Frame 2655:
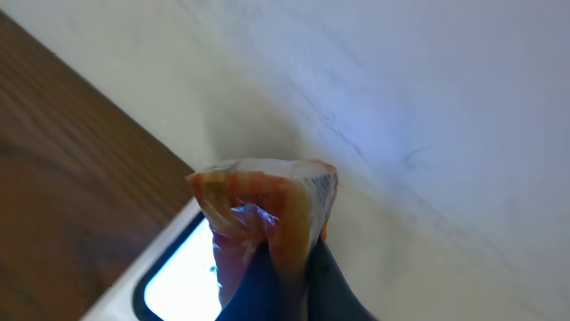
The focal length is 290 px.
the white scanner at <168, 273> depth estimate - 161 mm.
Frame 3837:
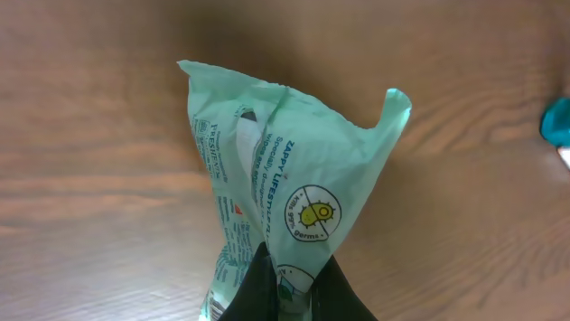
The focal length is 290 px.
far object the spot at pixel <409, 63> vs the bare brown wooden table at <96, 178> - The spot at pixel <409, 63>.
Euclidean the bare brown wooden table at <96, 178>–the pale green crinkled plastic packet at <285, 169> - 205 mm.
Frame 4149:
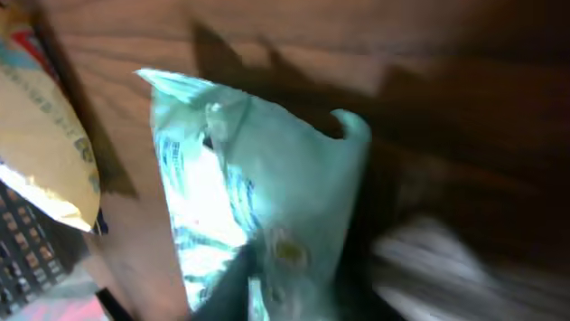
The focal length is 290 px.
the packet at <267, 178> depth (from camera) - 71 mm.
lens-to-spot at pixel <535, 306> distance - 62 mm.
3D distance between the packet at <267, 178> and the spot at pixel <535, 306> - 63 mm.
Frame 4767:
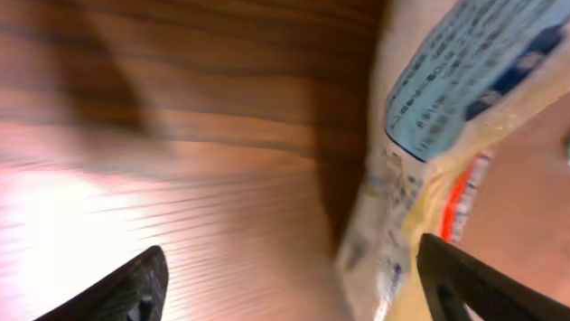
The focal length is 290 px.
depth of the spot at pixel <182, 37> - 119 mm.
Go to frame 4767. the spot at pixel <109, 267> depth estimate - 135 mm.
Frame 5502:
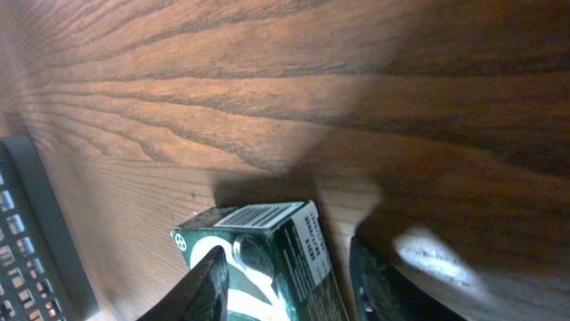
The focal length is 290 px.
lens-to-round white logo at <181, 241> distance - 123 mm.
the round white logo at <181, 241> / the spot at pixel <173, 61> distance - 79 mm.
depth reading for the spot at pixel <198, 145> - 137 mm.
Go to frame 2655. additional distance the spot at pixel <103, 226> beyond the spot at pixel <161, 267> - 52 mm.
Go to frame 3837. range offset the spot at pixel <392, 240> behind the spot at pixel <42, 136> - 91 mm.
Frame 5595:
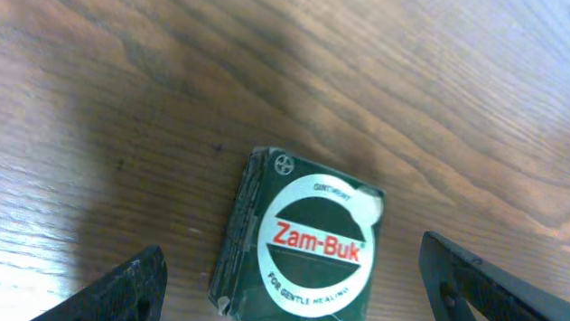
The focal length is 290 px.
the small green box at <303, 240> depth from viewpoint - 113 mm.
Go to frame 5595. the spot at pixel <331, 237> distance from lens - 119 mm.
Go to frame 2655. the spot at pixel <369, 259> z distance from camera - 257 mm.
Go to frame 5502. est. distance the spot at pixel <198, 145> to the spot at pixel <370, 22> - 94 mm.
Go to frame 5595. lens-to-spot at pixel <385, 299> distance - 158 mm.
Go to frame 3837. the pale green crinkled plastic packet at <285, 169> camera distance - 65 mm.
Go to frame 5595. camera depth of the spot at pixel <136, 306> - 75 mm.
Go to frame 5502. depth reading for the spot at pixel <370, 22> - 71 mm.
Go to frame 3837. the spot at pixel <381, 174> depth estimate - 301 mm.
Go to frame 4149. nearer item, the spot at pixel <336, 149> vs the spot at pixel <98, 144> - The spot at pixel <336, 149>.
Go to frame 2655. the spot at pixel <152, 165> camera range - 255 mm.
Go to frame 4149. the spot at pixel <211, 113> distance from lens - 77 mm.
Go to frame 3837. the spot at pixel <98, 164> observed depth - 216 mm.
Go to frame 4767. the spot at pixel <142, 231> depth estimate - 137 mm.
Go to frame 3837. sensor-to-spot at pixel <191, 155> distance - 240 mm.
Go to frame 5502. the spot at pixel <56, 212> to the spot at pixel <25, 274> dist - 91 mm.
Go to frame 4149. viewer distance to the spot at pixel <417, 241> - 74 mm.
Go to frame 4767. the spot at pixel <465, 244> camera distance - 312 mm.
